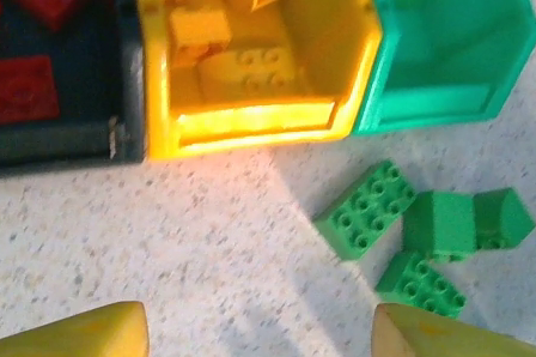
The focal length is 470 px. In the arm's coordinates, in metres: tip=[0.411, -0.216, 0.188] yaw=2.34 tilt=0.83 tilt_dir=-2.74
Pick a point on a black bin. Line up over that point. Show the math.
Black bin: pixel (13, 152)
Going straight down, the gripper lands at: (143, 306)
Offset right in the image ≈ -0.068 m
Offset up in the image ≈ 0.067 m
Image right, in the arm's axes = (cos(yaw), sin(yaw)) = (cos(2.34), sin(2.34)) = (-0.696, 0.718)
Image up, in the arm's axes = (-sin(yaw), cos(yaw)) = (-0.718, -0.696)
Move = offset right * image right + offset up * image up = -0.068 * (-0.696, 0.718) + 0.067 * (-0.718, -0.696) = (-0.001, -0.095) m
Target = tip + move = (0.411, -0.216) + (-0.001, -0.095) = (0.410, -0.311) m
Distance to move = sqrt((-0.001)^2 + (-0.095)^2) = 0.095 m
Lined up already (within 0.02 m)? 0.095 >= 0.02, so no
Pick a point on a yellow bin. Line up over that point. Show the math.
Yellow bin: pixel (253, 127)
Going straight down, the gripper lands at: (143, 306)
Offset right in the image ≈ 0.047 m
Offset up in the image ≈ 0.093 m
Image right, in the arm's axes = (cos(yaw), sin(yaw)) = (cos(2.34), sin(2.34)) = (-0.696, 0.718)
Image up, in the arm's axes = (-sin(yaw), cos(yaw)) = (-0.718, -0.696)
Move = offset right * image right + offset up * image up = 0.047 * (-0.696, 0.718) + 0.093 * (-0.718, -0.696) = (-0.099, -0.031) m
Target = tip + move = (0.411, -0.216) + (-0.099, -0.031) = (0.312, -0.247) m
Distance to move = sqrt((-0.099)^2 + (-0.031)^2) = 0.104 m
Lined up already (within 0.02 m)? 0.104 >= 0.02, so no
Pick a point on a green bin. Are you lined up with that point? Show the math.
Green bin: pixel (444, 106)
Going straight down, the gripper lands at: (143, 306)
Offset right in the image ≈ 0.176 m
Offset up in the image ≈ 0.122 m
Image right, in the arm's axes = (cos(yaw), sin(yaw)) = (cos(2.34), sin(2.34)) = (-0.696, 0.718)
Image up, in the arm's axes = (-sin(yaw), cos(yaw)) = (-0.718, -0.696)
Move = offset right * image right + offset up * image up = 0.176 * (-0.696, 0.718) + 0.122 * (-0.718, -0.696) = (-0.210, 0.041) m
Target = tip + move = (0.411, -0.216) + (-0.210, 0.041) = (0.201, -0.175) m
Distance to move = sqrt((-0.210)^2 + 0.041^2) = 0.214 m
Lined up (within 0.02 m)? 0.214 >= 0.02, so no
